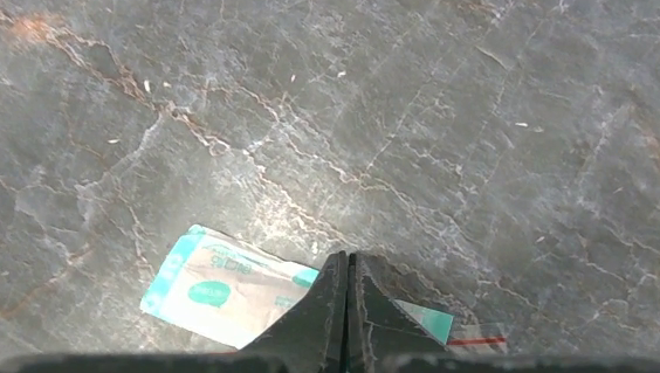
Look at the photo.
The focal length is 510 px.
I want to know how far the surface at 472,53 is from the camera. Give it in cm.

Somewhere near 15.4 centimeters.

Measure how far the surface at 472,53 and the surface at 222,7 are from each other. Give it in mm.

Around 83 millimeters.

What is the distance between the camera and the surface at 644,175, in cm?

Around 14.0 centimeters.

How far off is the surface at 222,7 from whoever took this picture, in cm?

Roughly 17.2 centimeters from the viewpoint.

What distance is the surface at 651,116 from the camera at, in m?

Close to 0.141 meters.

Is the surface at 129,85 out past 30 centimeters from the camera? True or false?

false

